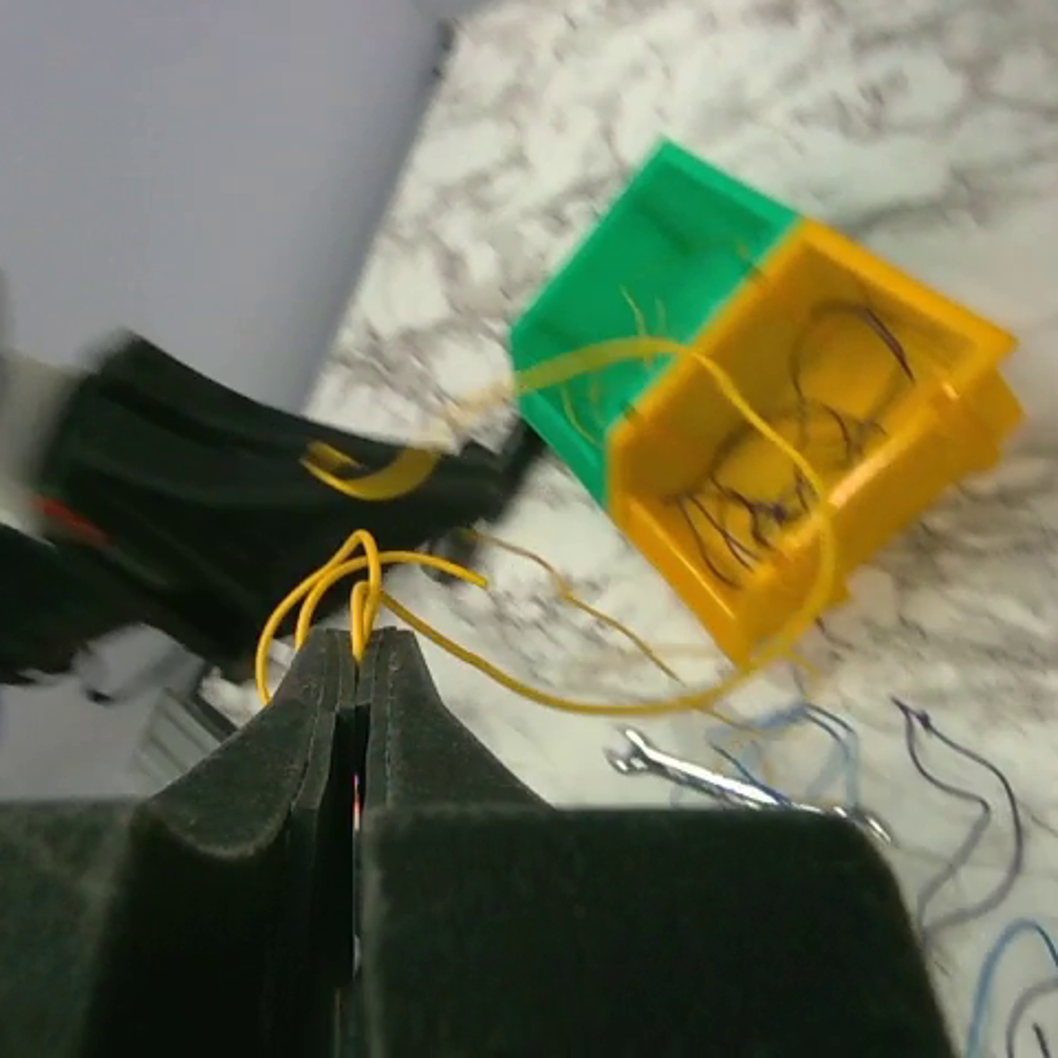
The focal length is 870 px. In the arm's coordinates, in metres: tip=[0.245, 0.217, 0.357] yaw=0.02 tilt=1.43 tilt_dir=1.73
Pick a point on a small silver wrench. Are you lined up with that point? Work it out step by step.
Small silver wrench: pixel (640, 759)
Where the gripper would land if lowered straight down: (964, 848)
Offset right in the picture ≈ -0.144 m
Offset up in the picture ≈ 0.064 m
Picture right, in the arm's axes = (cos(yaw), sin(yaw)) = (cos(0.02), sin(0.02)) = (1.000, 0.020)
Picture up, in the arm's axes = (-sin(yaw), cos(yaw)) = (-0.020, 1.000)
Move = offset right · picture right + offset up · picture up = -0.144 · (1.000, 0.020) + 0.064 · (-0.020, 1.000) = (-0.145, 0.061) m
Goal = tip + move = (0.245, 0.217) + (-0.145, 0.061) = (0.100, 0.278) m
Length of the move = √((-0.145)² + 0.061²) = 0.157 m
Lined up (within 0.02 m)? 0.157 ≥ 0.02, so no
